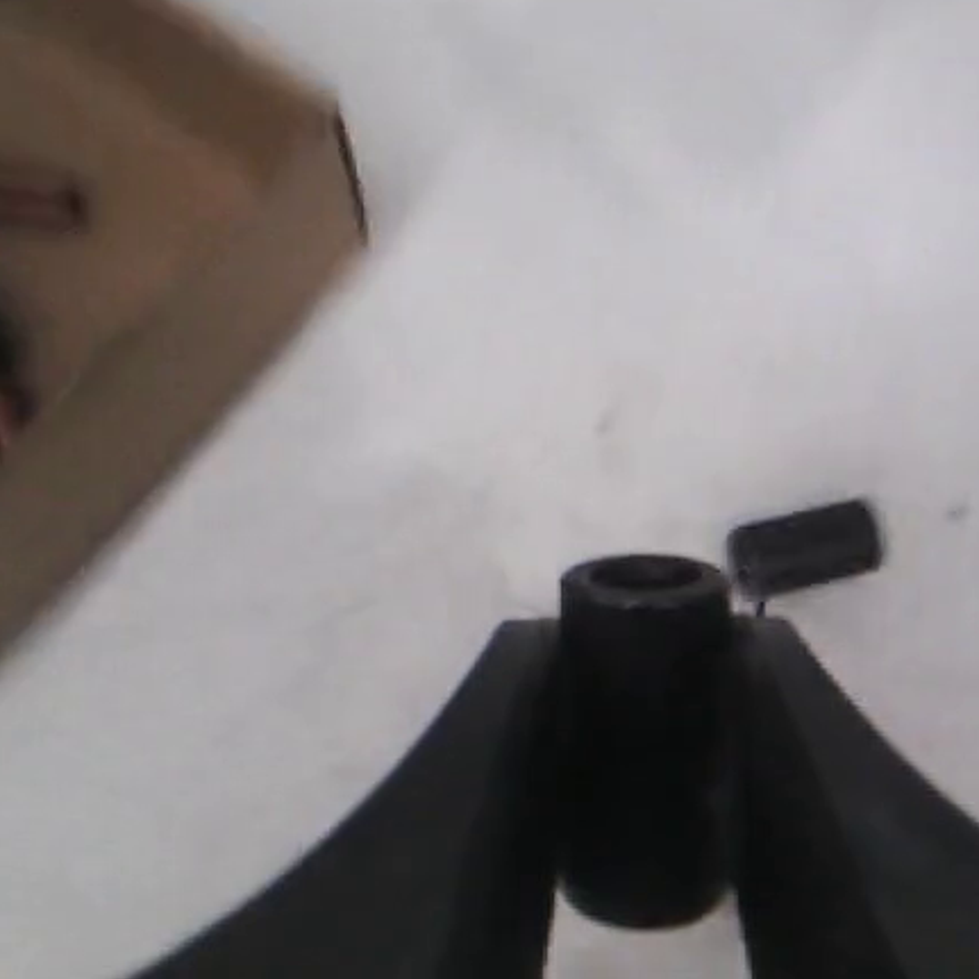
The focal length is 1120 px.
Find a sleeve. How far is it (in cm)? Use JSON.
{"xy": [643, 768], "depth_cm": 10.5}
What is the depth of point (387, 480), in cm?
30.1
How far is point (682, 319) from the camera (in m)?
0.348
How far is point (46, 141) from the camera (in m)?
0.344
